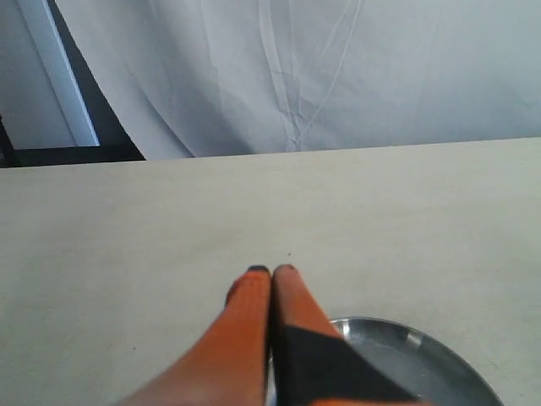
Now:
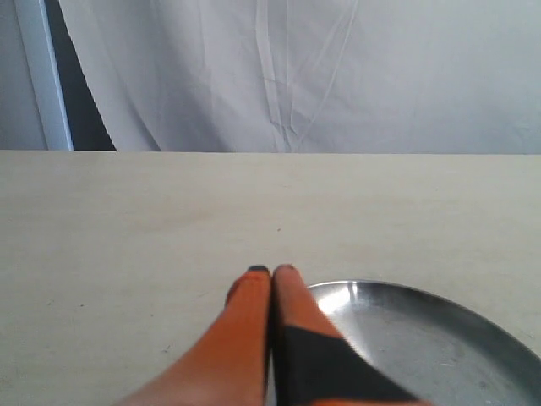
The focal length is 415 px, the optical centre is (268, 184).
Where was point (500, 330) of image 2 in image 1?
[469, 366]
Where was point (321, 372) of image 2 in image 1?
on the gripper
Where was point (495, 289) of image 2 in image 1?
[474, 314]
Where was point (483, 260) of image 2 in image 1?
[468, 281]
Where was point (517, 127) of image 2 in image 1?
[528, 100]
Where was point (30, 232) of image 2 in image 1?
[78, 270]
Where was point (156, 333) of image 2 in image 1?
hidden
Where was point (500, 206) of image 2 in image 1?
[493, 211]
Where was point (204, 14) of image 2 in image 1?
[206, 13]
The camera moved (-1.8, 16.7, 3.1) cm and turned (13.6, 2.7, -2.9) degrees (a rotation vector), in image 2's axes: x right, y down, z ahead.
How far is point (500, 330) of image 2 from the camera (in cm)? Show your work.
Same point in image 1: (469, 366)
Lens distortion: small
Without the rotation = (469, 366) rotated by (-13.6, -2.7, 2.9) degrees = (460, 505)
Shift in y = 505 − 330 = 175 px
Pixels from centre = 505 − 184 = 321 px
Depth = (focal length × move down − pixels from centre × move ahead) ÷ shift = (415 × 16.7 − 321 × 3.1) ÷ 175 = (6930.5 − 995.1) ÷ 175 = 5935.4 ÷ 175 = 33.9 cm
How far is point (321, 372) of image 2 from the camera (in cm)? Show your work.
Same point in image 1: it moves with the camera, so can't triangulate
Depth ≈ 6.8 cm
